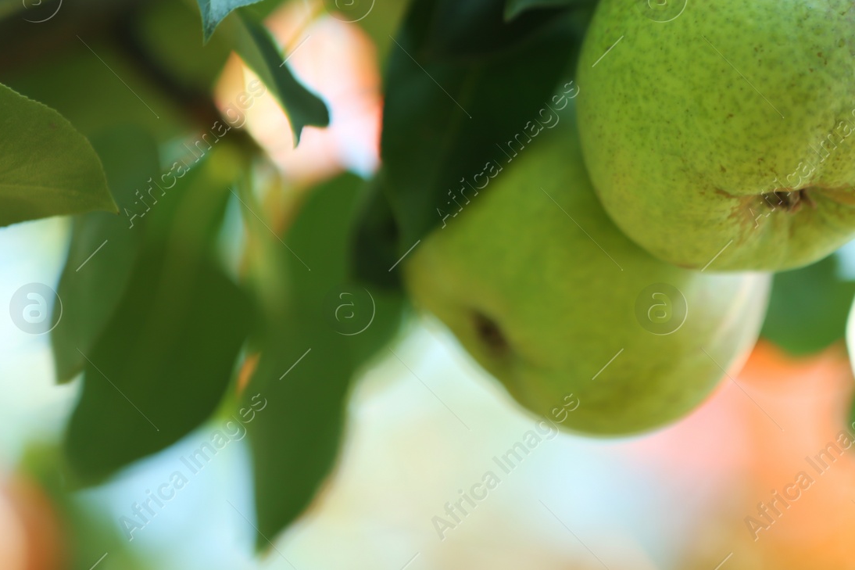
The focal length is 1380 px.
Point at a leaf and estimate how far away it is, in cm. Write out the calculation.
Pixel: (311, 356)
Edges: (269, 542), (348, 173)
Span in the image = √((348 - 269)² + (542 - 173)²) = 377 px
True span ≈ 8.4 cm
Distance from the camera = focal length × true span / span in the image = 1380 × 8.4 / 377 = 30.7 cm
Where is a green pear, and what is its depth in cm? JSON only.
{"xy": [764, 75], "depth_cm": 20.7}
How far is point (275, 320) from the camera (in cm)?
31.0
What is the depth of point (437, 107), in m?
0.26
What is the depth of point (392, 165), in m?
0.26
